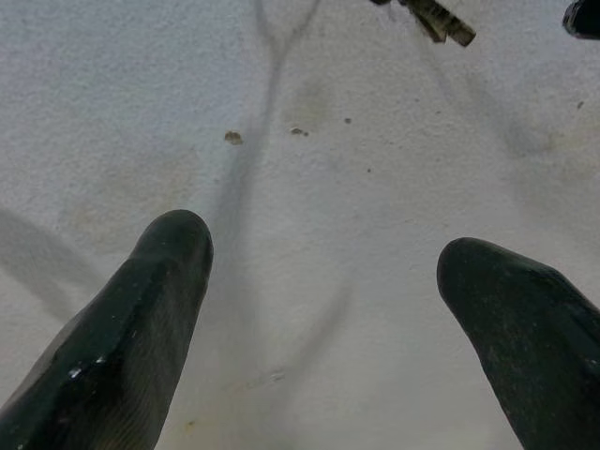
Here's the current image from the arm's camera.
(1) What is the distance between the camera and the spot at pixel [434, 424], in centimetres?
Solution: 37.0 cm
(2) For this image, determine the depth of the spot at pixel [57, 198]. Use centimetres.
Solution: 18.9 cm
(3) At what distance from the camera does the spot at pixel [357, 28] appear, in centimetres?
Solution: 18.2 cm
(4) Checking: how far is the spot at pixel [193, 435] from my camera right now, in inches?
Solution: 11.7 in
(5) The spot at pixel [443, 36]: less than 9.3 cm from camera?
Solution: No
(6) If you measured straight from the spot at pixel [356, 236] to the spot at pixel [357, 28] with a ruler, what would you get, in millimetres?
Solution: 120 mm
